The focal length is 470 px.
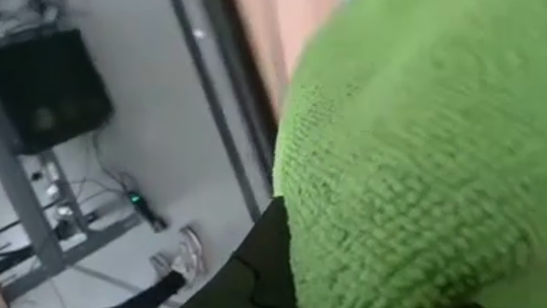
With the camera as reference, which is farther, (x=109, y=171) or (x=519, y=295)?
(x=109, y=171)

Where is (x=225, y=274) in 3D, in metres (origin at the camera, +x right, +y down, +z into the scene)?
(-0.007, 0.018, 0.069)

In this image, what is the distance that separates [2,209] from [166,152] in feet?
4.753

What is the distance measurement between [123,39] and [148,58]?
0.570 feet

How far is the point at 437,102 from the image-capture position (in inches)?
2.95

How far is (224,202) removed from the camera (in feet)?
6.629

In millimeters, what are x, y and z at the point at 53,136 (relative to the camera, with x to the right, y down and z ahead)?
(-1034, -81, 2134)

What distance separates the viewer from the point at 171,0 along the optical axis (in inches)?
67.19

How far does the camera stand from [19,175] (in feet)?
7.456

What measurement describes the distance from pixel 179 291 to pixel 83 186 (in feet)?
2.819

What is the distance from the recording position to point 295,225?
3.06 inches

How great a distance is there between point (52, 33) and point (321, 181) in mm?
2423

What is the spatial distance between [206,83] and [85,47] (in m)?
0.859

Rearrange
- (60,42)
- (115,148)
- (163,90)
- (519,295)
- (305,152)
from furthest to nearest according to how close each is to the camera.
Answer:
(115,148), (60,42), (163,90), (305,152), (519,295)

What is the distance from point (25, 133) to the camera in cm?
205.4

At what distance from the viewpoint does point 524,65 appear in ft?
0.242

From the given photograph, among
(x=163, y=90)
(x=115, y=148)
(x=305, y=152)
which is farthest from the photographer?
(x=115, y=148)

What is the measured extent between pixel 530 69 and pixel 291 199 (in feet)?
0.144

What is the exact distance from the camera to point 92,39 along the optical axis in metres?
2.190

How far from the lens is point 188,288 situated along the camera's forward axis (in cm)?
244.8

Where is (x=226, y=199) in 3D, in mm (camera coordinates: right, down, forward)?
(-203, 196, 2002)

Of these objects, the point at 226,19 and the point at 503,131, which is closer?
the point at 503,131

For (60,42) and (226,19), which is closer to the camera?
(226,19)
